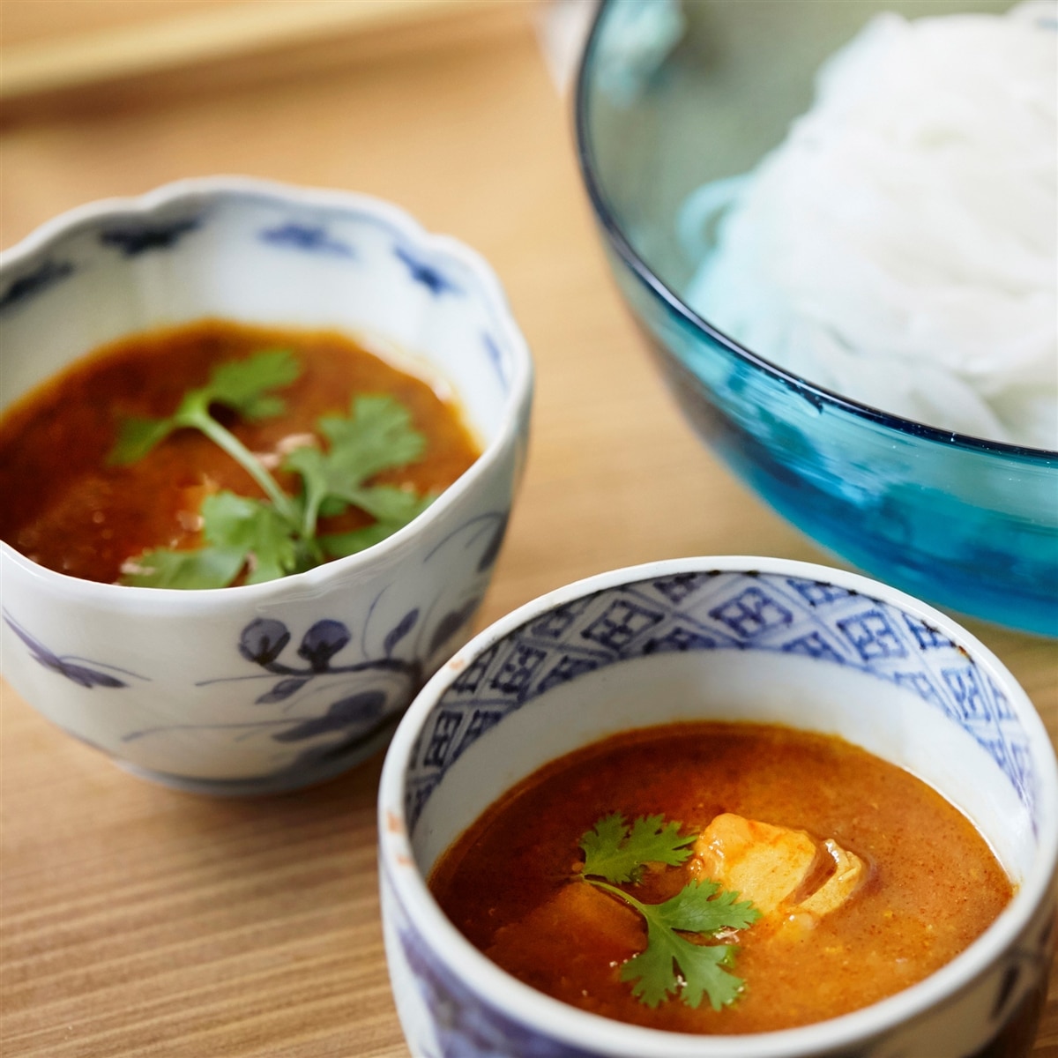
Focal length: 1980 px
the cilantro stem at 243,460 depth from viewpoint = 0.30 m.
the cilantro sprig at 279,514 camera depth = 0.28 m.
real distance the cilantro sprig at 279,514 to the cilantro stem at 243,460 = 0.02 m.
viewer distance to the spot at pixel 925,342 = 0.30 m.
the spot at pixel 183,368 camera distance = 0.32 m.
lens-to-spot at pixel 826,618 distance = 0.24 m.
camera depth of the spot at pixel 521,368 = 0.28 m.
